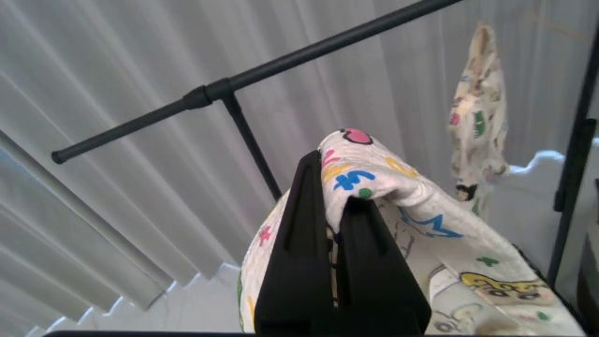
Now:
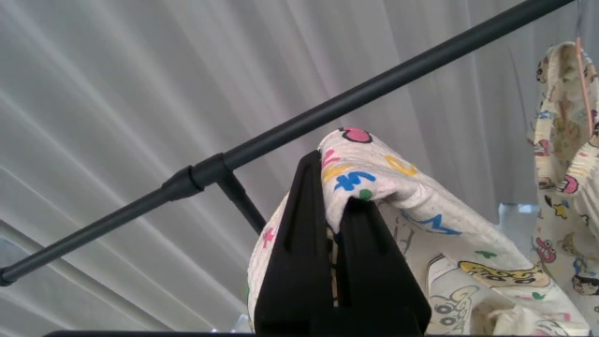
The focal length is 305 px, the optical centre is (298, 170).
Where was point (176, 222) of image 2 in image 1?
[173, 165]
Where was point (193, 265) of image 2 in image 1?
[184, 207]
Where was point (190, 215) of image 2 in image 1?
[186, 160]
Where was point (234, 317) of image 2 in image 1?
[217, 263]
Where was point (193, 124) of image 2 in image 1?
[197, 75]
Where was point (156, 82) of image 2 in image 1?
[169, 34]
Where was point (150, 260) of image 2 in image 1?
[146, 198]
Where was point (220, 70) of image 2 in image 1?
[224, 29]
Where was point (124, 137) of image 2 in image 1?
[136, 80]
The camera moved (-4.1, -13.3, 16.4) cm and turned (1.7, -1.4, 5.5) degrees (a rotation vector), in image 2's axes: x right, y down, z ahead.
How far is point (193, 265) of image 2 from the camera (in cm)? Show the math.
Match in image 1: (184, 207)
Lens distortion: small
With the camera's turn undone = (184, 207) rotated by (-1.7, 1.4, -5.5) degrees = (196, 226)
Parallax in y = 226 − 265 = -39 px
Pixels from centre = 226 − 170 = 56 px
Depth = (focal length × move down − pixels from centre × move ahead) / parallax = (305 × (-13.3) − 56 × 16.4) / (-39) = (-4056.5 − 918.4) / (-39) = -4974.9 / (-39) = 127.6 cm
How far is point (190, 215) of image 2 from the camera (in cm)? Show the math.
Match in image 1: (186, 160)
Lens distortion: small
With the camera's turn undone = (186, 160) rotated by (-1.7, 1.4, -5.5) degrees = (194, 179)
Parallax in y = 179 − 215 = -36 px
Pixels from centre = 179 − 170 = 9 px
Depth = (focal length × move down − pixels from centre × move ahead) / parallax = (305 × (-13.3) − 9 × 16.4) / (-36) = (-4056.5 − 147.6) / (-36) = -4204.1 / (-36) = 116.8 cm
